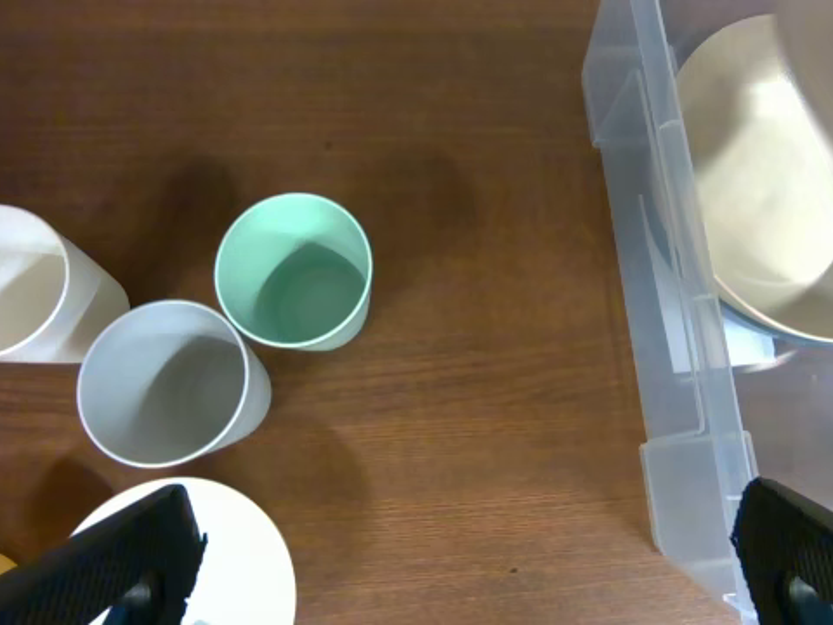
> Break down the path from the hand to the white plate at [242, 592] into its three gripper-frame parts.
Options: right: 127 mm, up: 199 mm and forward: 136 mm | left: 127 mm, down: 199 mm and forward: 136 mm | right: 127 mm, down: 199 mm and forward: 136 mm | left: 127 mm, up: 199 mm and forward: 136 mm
left: 127 mm, down: 199 mm and forward: 136 mm
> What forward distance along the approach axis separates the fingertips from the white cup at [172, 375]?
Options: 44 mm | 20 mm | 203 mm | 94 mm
203 mm
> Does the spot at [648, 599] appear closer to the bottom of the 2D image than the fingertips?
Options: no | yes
yes
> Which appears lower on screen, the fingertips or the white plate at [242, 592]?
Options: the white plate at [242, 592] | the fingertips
the white plate at [242, 592]
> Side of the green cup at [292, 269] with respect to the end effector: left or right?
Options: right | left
left
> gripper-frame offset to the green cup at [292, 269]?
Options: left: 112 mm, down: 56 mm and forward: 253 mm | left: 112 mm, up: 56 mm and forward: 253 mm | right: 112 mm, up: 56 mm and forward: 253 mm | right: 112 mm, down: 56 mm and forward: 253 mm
left: 112 mm, down: 56 mm and forward: 253 mm
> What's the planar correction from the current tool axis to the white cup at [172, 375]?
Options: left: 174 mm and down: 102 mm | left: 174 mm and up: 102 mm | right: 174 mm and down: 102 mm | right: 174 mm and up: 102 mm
left: 174 mm and down: 102 mm
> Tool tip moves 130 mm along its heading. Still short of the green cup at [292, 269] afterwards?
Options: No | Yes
Yes
